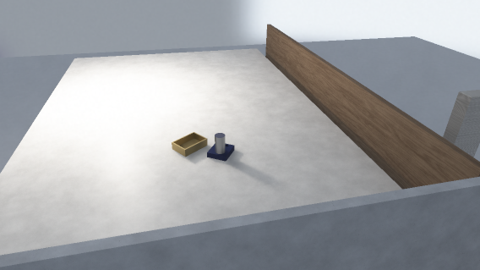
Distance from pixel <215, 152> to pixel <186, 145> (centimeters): 12
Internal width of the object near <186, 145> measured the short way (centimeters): 6
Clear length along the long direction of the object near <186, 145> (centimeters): 9
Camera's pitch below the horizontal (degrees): 30
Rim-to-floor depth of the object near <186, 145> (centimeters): 2
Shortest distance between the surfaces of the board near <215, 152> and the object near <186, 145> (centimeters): 3
